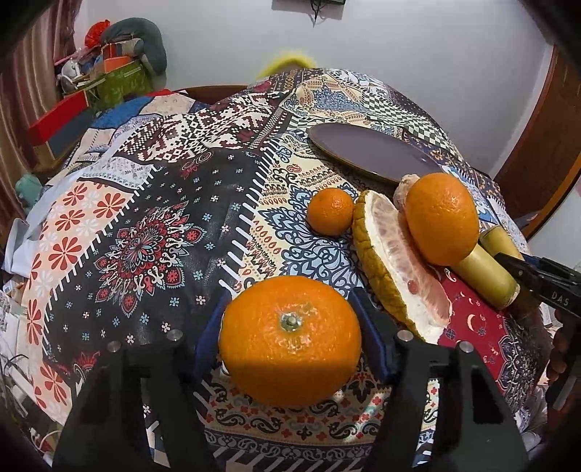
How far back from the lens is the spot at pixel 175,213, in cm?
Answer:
about 15.8 cm
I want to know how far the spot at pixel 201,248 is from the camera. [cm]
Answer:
about 13.8 cm
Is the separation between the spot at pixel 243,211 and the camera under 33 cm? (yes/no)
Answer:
yes
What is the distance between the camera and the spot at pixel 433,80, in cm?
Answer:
about 104.8 cm
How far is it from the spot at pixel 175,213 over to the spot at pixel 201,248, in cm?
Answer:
about 4.6 cm
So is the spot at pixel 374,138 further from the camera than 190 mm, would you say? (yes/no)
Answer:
yes
